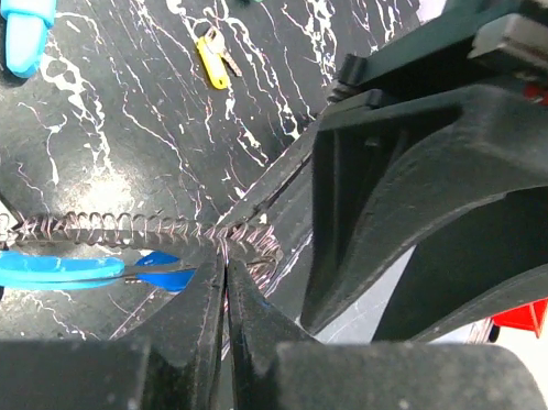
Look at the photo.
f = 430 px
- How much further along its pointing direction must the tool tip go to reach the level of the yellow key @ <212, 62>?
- 0.277 meters
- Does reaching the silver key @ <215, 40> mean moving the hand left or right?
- left
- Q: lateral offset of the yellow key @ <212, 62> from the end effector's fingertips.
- 0.015 meters to the left
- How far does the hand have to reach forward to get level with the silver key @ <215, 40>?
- 0.296 meters
